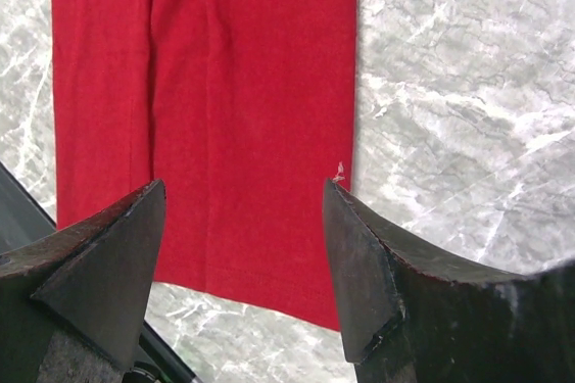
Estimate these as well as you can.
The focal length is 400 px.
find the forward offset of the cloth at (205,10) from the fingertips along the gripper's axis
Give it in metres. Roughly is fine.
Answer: 0.18 m along the approach axis.
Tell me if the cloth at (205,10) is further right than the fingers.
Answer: no
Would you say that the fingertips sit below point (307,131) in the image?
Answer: Yes.
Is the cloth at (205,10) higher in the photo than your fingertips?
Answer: Yes.
